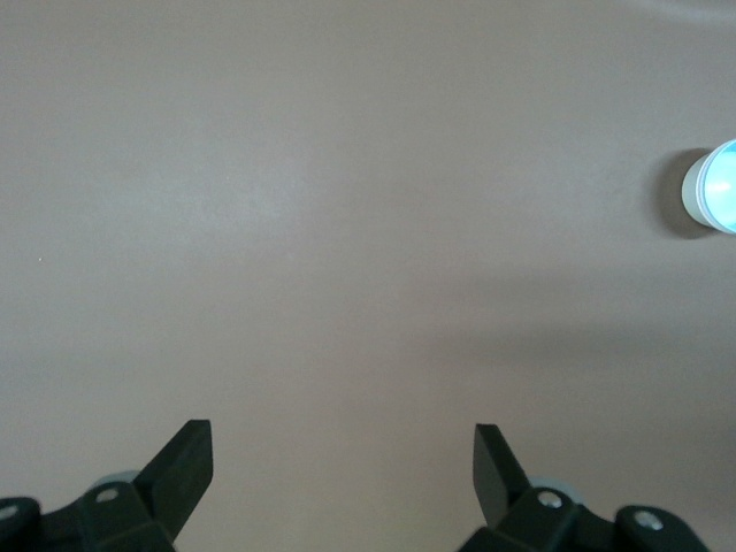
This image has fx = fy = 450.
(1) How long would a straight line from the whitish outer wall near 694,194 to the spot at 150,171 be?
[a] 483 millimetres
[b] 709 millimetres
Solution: b
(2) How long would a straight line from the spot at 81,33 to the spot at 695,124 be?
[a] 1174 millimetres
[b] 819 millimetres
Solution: b
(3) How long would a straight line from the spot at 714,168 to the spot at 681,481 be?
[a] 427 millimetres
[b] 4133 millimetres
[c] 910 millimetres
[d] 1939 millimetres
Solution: a
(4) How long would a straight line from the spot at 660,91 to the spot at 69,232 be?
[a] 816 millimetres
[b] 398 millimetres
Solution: a
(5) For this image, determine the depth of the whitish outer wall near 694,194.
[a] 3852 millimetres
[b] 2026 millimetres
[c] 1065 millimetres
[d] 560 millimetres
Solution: d
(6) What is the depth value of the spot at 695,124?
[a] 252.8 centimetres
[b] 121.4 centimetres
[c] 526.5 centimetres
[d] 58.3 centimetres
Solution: d
